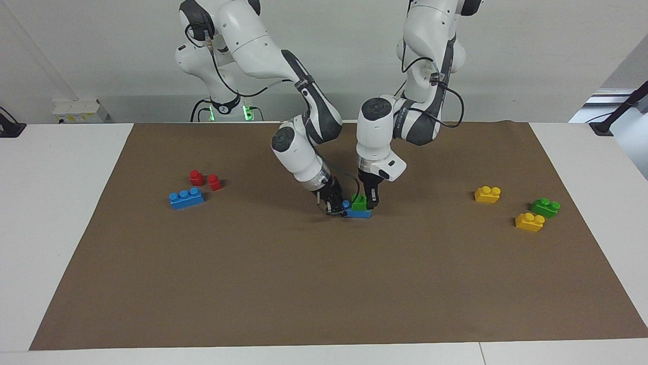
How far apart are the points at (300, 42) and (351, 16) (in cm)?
28.7
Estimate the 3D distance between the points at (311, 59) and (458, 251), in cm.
128.3
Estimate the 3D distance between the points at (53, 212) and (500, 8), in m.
2.06
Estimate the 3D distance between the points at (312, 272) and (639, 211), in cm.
111.4
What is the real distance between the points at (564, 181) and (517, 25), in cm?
97.8
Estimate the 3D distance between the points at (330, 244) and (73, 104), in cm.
187.8
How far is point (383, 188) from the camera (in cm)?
106.7
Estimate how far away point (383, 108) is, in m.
0.70
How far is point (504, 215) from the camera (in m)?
1.01
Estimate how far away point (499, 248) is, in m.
0.94
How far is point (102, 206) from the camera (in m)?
1.00
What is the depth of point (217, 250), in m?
0.92
